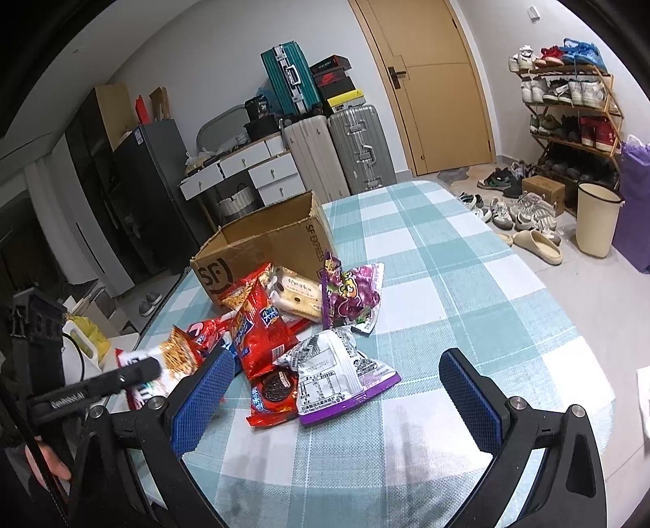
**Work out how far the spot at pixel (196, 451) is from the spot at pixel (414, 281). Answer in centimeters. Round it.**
Approximately 32 centimeters

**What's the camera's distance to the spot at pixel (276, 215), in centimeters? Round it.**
Approximately 43 centimeters

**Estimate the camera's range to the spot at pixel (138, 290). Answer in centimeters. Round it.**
Approximately 209 centimeters

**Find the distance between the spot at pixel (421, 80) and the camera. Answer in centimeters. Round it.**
Approximately 150 centimeters

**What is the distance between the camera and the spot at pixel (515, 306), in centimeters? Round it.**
Approximately 22 centimeters

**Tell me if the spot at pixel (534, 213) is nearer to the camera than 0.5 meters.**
No

